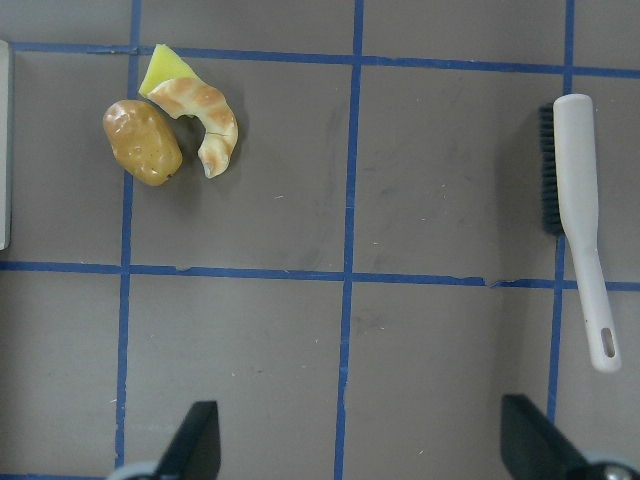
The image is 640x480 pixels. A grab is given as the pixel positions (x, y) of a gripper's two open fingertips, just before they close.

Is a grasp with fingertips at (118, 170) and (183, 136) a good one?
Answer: Yes

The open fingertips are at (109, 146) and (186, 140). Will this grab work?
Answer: Yes

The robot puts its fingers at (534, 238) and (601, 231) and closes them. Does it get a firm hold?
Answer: Yes

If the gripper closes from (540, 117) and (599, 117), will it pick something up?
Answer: No

